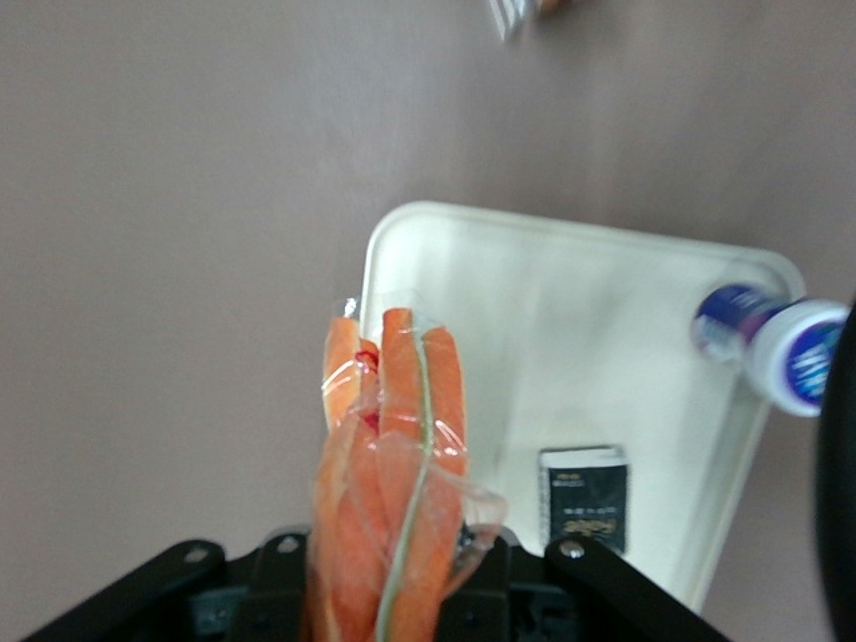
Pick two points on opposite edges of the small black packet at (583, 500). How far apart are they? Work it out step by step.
True size ≈ 5.5 cm
Edge pixels: (542, 500), (626, 500)
Size in pixels = 626 − 542 = 84 px
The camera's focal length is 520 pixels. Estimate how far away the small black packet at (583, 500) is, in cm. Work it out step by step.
Distance from the camera = focal length × true size ÷ size in pixels = 520 × 5.5 ÷ 84 = 34.0 cm
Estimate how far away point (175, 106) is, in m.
0.300
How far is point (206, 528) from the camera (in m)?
0.373
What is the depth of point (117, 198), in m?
0.313
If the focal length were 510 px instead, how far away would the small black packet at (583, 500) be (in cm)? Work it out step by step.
Distance from the camera = focal length × true size ÷ size in pixels = 510 × 5.5 ÷ 84 = 33.4 cm
